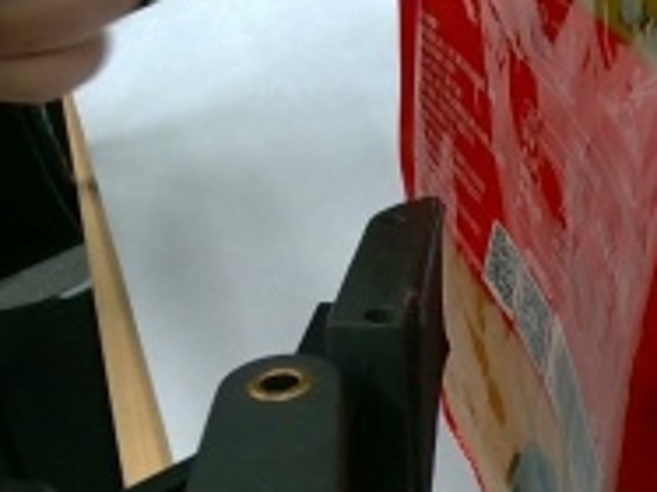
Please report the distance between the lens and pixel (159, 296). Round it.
29 centimeters
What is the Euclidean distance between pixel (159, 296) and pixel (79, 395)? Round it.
10 centimeters
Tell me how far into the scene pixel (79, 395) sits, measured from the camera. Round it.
36 centimeters
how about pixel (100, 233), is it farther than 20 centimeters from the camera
yep
